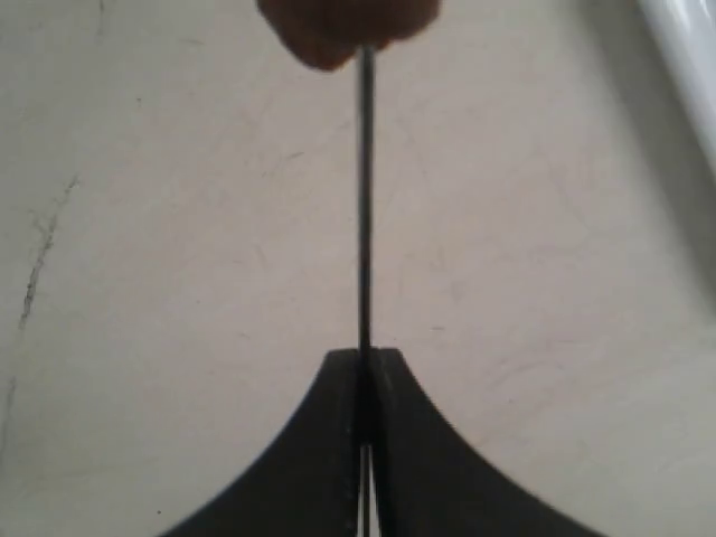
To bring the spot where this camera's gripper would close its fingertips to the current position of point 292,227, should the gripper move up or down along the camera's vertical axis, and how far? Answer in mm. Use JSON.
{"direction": "up", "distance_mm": 37}

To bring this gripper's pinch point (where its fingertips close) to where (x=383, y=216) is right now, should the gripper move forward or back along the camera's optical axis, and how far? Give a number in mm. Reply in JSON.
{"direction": "forward", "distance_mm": 67}

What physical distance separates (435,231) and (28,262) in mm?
142

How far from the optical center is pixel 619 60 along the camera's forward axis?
167 mm

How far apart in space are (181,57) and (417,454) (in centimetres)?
13.9

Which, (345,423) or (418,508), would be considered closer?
(418,508)

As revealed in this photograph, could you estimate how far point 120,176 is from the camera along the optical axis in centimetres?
18.2

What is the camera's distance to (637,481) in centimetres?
23.0

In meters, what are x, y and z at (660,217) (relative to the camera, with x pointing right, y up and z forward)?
(0.102, 0.009, 0.185)

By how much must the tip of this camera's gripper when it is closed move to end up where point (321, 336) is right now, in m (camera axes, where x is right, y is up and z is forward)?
(-0.014, -0.003, 0.085)

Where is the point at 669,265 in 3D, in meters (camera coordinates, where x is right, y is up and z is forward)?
(0.108, -0.008, 0.192)

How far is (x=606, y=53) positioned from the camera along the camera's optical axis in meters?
0.166

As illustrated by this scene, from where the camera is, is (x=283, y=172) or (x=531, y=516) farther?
(x=283, y=172)

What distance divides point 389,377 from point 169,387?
0.142 metres

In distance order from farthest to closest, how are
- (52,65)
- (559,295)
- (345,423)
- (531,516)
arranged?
(559,295) > (52,65) > (345,423) > (531,516)

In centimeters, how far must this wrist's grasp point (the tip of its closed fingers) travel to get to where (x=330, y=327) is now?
8.4

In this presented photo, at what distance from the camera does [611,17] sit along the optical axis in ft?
0.532

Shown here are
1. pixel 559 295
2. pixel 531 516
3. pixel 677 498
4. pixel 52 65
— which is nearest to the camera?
pixel 531 516

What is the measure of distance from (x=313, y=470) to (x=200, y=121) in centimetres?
13.0

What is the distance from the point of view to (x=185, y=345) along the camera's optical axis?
0.207 m

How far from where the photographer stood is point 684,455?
0.736ft

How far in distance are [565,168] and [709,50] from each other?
5.1 cm

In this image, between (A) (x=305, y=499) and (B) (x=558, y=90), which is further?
(B) (x=558, y=90)

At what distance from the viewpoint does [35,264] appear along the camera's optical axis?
0.638 feet

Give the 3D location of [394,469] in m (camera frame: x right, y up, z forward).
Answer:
(0.005, -0.030, 0.072)

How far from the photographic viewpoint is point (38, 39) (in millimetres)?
166

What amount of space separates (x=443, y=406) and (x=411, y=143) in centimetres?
10.5
